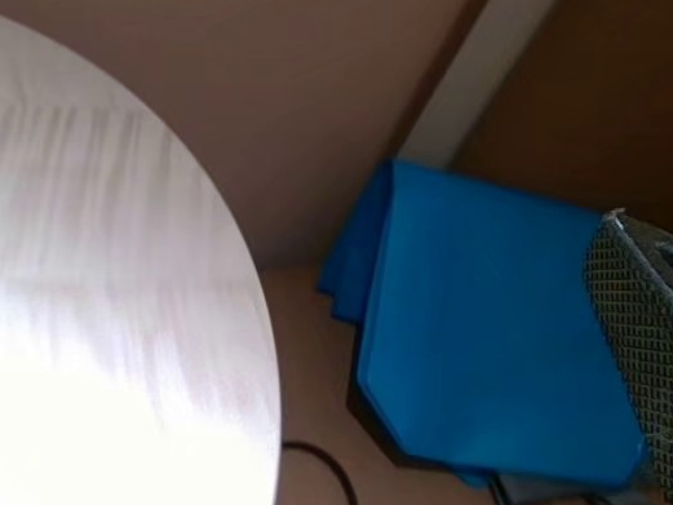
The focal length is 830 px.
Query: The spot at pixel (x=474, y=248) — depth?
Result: About 28.8 inches
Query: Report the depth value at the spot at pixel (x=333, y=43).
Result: About 27.8 inches
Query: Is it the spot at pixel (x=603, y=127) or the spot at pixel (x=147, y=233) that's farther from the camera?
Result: The spot at pixel (x=603, y=127)
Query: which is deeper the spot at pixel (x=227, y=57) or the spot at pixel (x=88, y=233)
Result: The spot at pixel (x=227, y=57)
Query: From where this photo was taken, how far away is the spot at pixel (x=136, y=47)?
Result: About 26.0 inches
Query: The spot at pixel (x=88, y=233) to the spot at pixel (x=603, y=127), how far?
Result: About 19.6 inches
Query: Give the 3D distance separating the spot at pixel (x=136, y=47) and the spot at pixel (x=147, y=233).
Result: About 10.7 inches
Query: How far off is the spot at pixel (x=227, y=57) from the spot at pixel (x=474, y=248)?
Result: About 10.4 inches
